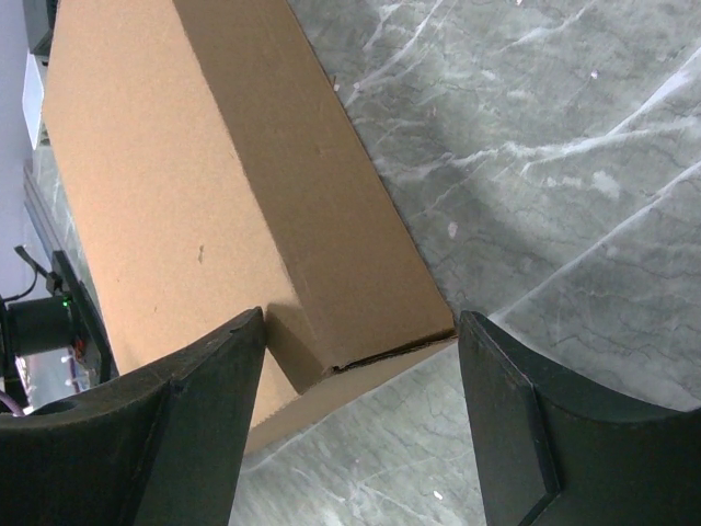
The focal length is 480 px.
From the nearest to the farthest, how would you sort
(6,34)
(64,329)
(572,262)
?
(572,262) < (64,329) < (6,34)

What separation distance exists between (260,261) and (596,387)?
10.0cm

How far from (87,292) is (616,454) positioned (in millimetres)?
622

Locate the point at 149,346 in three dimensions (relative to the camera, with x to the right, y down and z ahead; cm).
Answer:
(-9.4, 3.9, 22.8)

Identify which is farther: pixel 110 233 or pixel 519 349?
pixel 110 233

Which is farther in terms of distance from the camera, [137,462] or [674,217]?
[674,217]

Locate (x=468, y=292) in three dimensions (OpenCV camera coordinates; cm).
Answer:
(4.2, 1.0, 16.7)

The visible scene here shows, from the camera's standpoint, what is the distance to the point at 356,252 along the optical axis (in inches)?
6.15

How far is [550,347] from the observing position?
146 millimetres

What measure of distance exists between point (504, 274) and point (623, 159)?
5.0 centimetres

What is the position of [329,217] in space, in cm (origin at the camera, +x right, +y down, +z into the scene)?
(-0.7, -1.5, 15.8)

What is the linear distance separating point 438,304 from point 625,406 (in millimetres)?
103

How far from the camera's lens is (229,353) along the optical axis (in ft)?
0.376

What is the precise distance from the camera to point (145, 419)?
7.5 cm

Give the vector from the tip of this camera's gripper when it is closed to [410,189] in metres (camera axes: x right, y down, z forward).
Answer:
(0.019, -0.046, 0.031)

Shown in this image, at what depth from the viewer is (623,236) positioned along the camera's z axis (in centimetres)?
12.5

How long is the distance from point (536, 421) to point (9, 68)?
787mm

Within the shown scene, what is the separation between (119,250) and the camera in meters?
0.241

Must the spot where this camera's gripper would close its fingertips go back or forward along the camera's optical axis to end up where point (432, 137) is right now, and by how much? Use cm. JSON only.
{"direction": "forward", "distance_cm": 2.0}

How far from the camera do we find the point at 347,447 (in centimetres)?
23.2

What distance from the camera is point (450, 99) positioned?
0.162m

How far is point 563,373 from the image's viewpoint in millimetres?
87

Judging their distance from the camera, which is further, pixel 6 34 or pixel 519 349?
pixel 6 34

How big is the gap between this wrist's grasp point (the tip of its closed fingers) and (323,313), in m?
0.018

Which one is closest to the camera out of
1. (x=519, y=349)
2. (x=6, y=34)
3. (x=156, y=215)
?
(x=519, y=349)

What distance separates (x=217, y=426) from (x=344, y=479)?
152 millimetres

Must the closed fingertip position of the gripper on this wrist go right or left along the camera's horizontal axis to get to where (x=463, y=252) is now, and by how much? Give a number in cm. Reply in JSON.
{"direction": "right", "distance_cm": 3.6}
